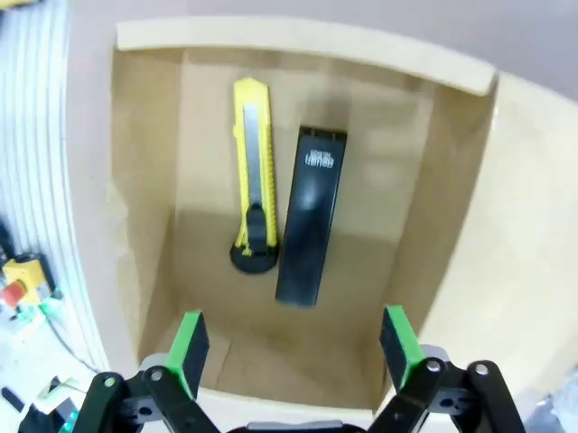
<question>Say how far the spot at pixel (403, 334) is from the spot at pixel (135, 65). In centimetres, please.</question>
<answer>approximately 18.3 cm</answer>
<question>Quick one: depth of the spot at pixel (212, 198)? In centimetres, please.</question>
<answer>approximately 24.4 cm</answer>
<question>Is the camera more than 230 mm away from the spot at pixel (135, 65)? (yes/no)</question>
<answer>no</answer>
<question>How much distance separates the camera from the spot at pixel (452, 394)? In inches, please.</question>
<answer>approximately 3.4 in</answer>
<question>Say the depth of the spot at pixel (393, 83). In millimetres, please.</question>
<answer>approximately 196 mm</answer>
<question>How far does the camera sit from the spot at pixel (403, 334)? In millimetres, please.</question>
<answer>approximately 113 mm</answer>
